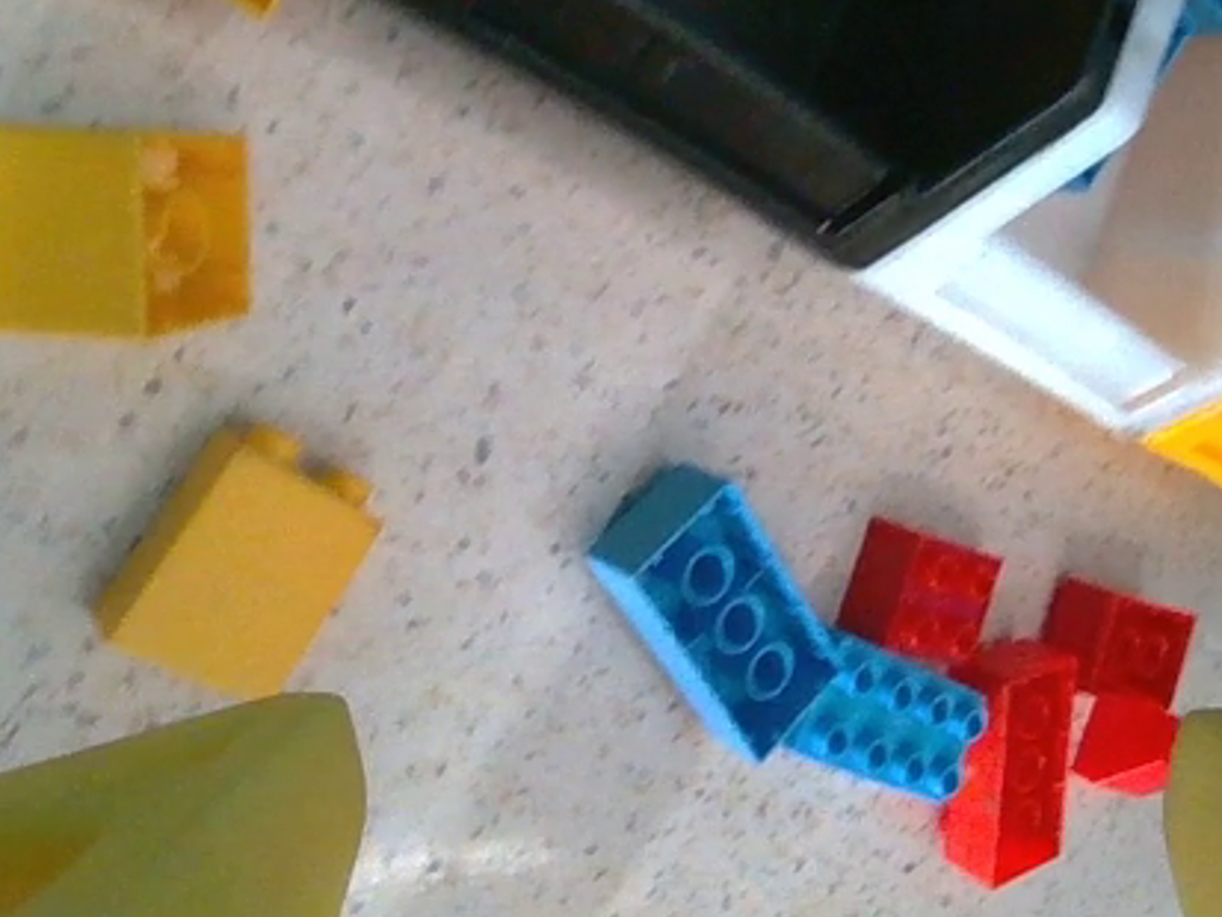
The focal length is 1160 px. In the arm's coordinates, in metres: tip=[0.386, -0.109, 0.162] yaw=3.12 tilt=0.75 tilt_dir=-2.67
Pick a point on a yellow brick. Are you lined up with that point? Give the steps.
Yellow brick: at (255, 548)
Spot straight below the gripper: (268, 453)
Gap right in the picture ≈ -0.003 m
Gap up in the picture ≈ -0.017 m
Picture right, in the arm's axes = (cos(yaw), sin(yaw)) = (cos(3.12), sin(3.12)) = (-1.000, 0.022)
Picture up, in the arm's axes = (-sin(yaw), cos(yaw)) = (-0.022, -1.000)
Move = gap right * picture right + gap up * picture up = -0.003 * (-1.000, 0.022) + (-0.017) * (-0.022, -1.000) = (0.003, 0.017) m
New position = tip + move = (0.386, -0.109) + (0.003, 0.017) = (0.389, -0.092) m
Length of the move = sqrt(0.003^2 + 0.017^2) = 0.017 m
Lined up (within 0.02 m)? 0.017 < 0.02, so yes
